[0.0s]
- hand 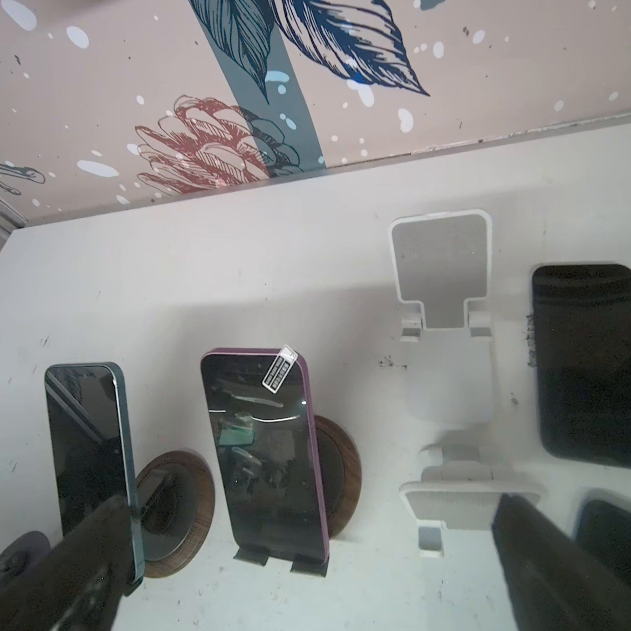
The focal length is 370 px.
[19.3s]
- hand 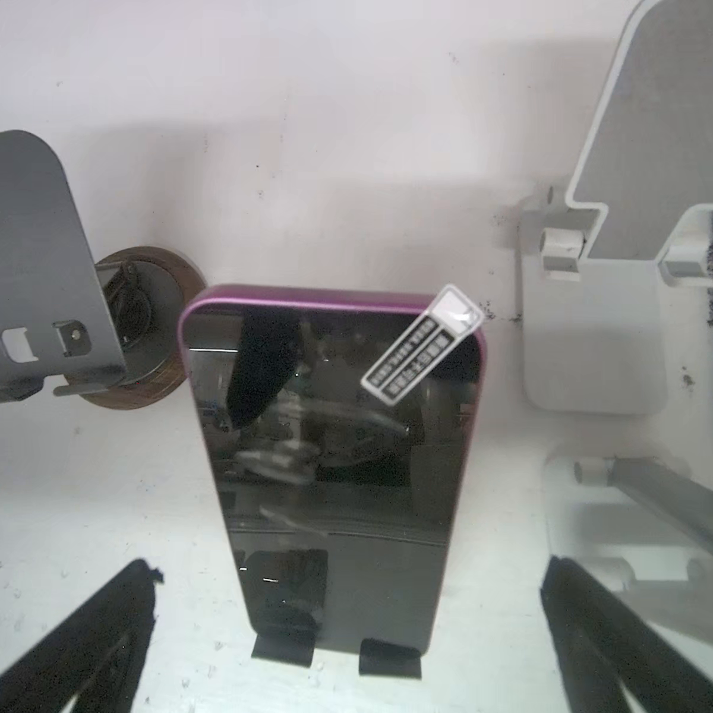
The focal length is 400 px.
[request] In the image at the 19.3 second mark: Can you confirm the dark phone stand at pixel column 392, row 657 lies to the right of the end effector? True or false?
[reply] True.
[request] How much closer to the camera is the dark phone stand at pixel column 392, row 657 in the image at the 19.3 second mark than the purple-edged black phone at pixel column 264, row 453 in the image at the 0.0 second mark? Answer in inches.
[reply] 3.1
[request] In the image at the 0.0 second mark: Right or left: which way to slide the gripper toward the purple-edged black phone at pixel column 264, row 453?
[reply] left
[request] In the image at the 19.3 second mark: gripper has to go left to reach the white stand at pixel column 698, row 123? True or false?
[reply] False.
